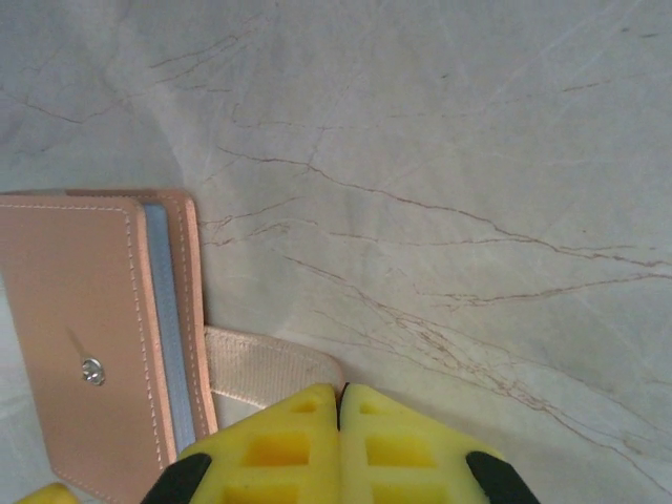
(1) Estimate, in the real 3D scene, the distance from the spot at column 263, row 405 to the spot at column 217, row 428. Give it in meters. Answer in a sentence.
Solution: It comes to 0.025 metres.
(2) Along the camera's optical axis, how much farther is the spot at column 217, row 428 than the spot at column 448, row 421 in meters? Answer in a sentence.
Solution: It's 0.037 metres deeper.
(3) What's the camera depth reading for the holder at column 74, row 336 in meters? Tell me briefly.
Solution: Somewhere near 0.126 metres.
